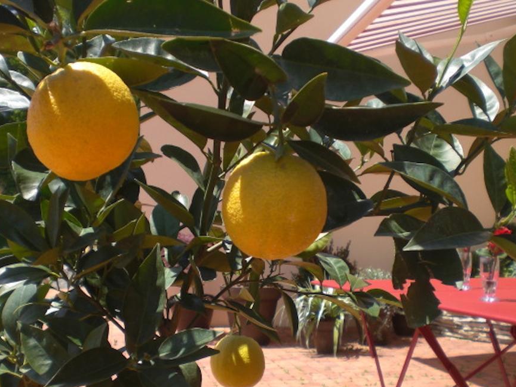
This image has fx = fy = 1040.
The depth of the ripe orange on branch at pixel 83,122 is 0.682m.
The camera sees the glossy leaf at pixel 338,70 at a depth of 0.695m.
Judging by eye, the surface at 163,382 is 0.718m from the camera.
From the lens, the surface at 224,20 is about 0.682m away.
From the lens, the surface at 74,84 is about 0.684m away.
